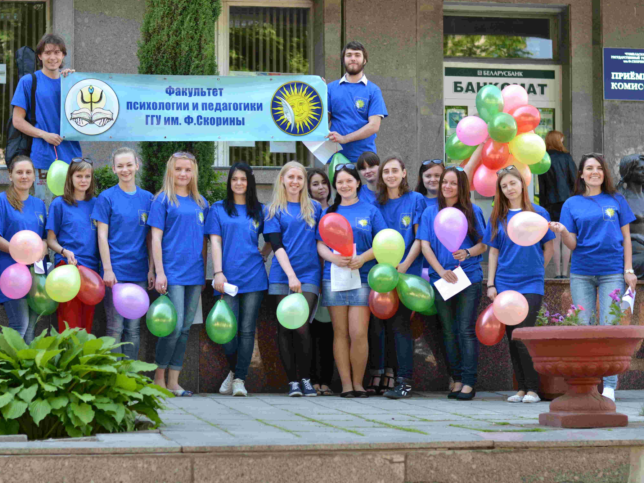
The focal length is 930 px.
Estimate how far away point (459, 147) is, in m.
8.789
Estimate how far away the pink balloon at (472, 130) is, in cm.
839.8
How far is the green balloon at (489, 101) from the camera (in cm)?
835.2
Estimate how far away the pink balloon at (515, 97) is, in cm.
851.6
